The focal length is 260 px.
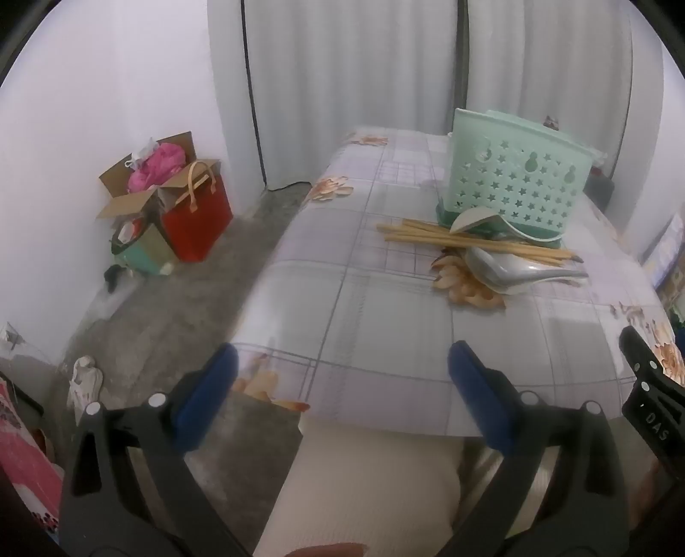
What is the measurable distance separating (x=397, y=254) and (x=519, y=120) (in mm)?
190

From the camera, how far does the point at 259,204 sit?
1280 mm

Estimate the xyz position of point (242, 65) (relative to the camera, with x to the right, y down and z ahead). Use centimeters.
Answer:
(-47.3, -96.3, 87.6)

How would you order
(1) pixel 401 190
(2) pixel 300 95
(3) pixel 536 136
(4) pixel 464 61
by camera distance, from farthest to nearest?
(2) pixel 300 95, (4) pixel 464 61, (1) pixel 401 190, (3) pixel 536 136

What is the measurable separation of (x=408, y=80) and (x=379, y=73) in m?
0.128

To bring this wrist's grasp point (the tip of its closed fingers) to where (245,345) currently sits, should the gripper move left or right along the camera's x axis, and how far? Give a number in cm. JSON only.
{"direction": "left", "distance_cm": 6.5}

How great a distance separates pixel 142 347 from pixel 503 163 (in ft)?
3.411

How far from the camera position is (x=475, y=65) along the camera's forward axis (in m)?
0.699

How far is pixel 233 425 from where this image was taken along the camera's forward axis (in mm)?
534

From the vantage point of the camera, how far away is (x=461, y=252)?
22.9 cm

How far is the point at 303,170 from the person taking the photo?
4.298 feet

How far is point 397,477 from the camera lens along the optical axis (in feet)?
0.375

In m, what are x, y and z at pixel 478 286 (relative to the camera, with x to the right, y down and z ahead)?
(0.111, 0.011, 0.197)

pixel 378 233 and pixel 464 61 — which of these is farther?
pixel 464 61

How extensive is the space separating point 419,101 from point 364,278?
1.099 meters

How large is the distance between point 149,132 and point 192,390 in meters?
1.426

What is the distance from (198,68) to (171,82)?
0.165 m

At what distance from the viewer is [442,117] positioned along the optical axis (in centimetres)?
97.3

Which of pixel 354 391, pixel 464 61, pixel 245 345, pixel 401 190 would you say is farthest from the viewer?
pixel 464 61

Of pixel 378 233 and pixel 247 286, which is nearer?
pixel 378 233

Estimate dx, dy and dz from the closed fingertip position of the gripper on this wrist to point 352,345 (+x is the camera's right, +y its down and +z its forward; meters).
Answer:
(0.006, 0.011, 0.032)

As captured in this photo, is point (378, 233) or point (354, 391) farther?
point (378, 233)

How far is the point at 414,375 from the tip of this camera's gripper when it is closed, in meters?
0.053

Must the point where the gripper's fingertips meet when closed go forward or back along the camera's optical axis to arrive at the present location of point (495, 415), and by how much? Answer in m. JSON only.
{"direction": "back", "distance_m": 0.070}

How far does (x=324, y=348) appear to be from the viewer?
161 millimetres

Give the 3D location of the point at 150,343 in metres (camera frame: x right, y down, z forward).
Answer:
(-0.661, 0.242, 0.695)

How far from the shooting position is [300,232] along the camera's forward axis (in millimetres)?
257
